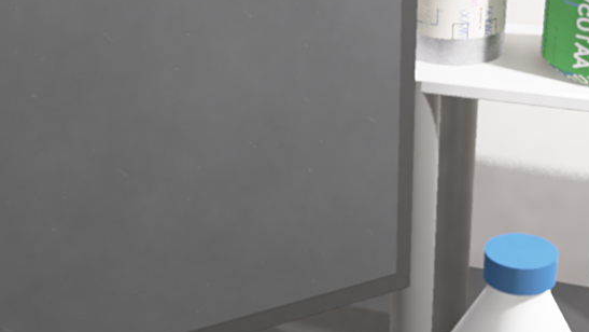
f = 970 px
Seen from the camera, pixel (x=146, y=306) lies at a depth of 44.6 centimetres.
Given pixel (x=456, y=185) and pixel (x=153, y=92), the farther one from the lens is pixel (x=456, y=185).
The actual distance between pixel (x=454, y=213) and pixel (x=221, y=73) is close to 26.2 centimetres.
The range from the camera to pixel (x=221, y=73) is 41.8 centimetres.
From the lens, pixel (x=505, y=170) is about 72.3 centimetres away.
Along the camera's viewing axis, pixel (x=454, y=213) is 63.1 centimetres out.
